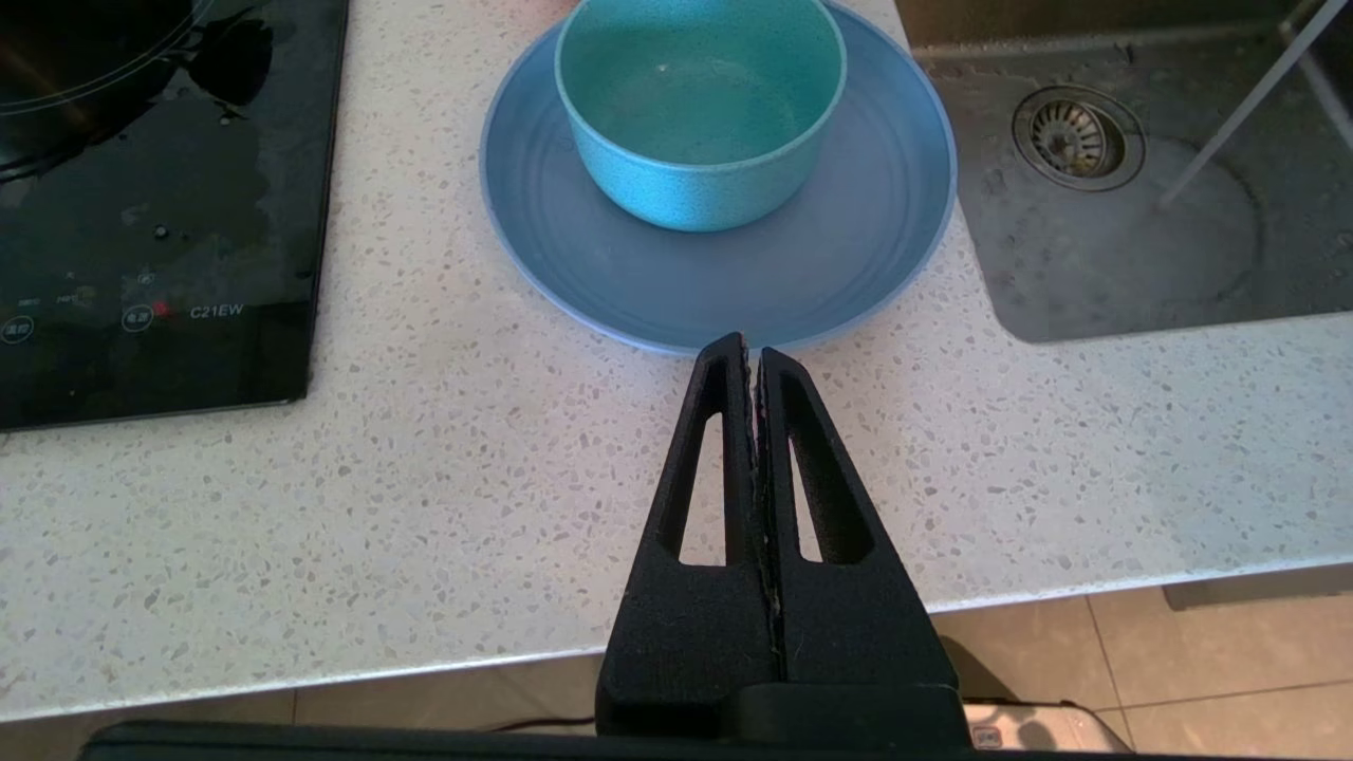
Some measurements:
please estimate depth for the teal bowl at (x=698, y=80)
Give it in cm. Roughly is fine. 33 centimetres
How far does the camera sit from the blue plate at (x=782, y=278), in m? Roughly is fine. 0.29 metres
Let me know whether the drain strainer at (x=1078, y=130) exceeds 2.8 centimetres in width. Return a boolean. true
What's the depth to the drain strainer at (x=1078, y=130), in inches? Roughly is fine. 13 inches
